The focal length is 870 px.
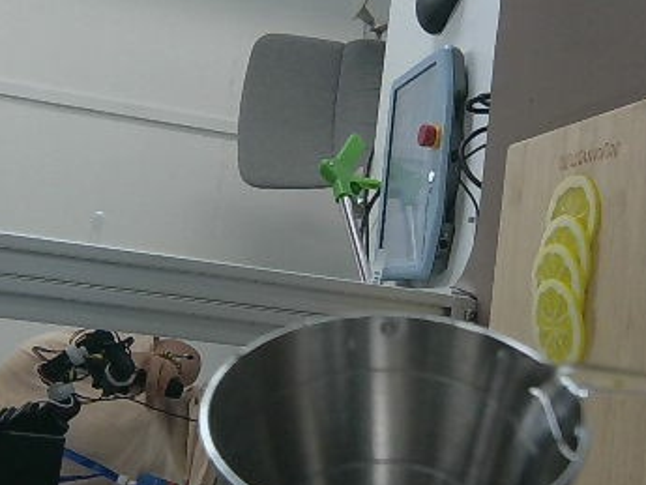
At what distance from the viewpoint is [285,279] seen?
67.9 cm

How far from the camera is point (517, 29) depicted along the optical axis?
2.369 feet

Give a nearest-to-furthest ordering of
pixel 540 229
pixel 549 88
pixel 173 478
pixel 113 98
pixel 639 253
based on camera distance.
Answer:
pixel 639 253 → pixel 540 229 → pixel 549 88 → pixel 173 478 → pixel 113 98

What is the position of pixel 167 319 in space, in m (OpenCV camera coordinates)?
(-0.117, 0.058, 0.659)

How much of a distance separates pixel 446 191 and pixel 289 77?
51.44 inches

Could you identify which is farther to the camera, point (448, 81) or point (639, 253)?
point (448, 81)

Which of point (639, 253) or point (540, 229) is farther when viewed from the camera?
point (540, 229)

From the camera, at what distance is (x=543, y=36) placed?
67.4cm

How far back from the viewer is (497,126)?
738 millimetres

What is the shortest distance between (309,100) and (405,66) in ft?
3.118

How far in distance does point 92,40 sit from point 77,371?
155.3 centimetres

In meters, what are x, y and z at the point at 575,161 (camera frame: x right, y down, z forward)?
(0.164, -0.052, 0.566)

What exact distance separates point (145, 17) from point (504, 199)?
220.6cm

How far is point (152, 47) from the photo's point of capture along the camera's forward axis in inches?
104.33

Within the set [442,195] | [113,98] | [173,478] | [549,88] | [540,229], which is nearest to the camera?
[540,229]

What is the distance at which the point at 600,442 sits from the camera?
1.643 ft

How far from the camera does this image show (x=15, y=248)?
2.083 ft

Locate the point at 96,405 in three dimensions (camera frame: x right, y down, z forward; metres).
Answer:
(-0.444, 0.319, 1.713)

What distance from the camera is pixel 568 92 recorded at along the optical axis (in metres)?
0.625

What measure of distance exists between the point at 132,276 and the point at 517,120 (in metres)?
0.327

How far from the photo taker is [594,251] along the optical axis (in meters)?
0.531

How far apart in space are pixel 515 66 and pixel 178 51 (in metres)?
2.092

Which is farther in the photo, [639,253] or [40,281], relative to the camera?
[40,281]
